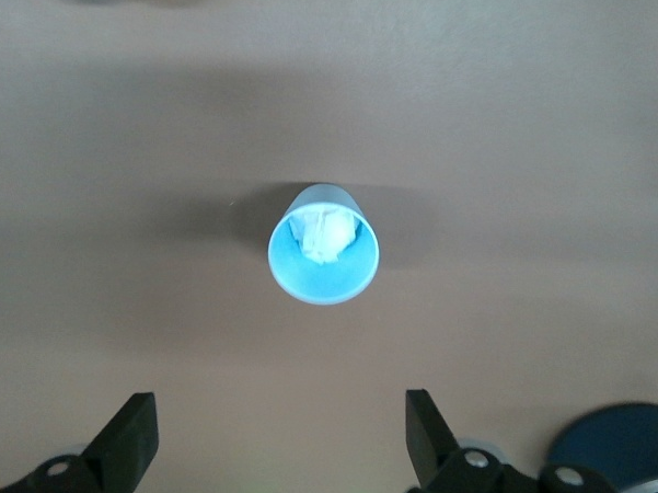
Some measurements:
With respect to the gripper tips, the lateral displacement of the cup @ column 325, row 284 is 2.4cm right.
In camera coordinates, the cup @ column 325, row 284 has a depth of 33.4cm.
In the wrist camera image, the vertical offset of the cup @ column 325, row 284 from the gripper's pointing line is 0.6cm up.
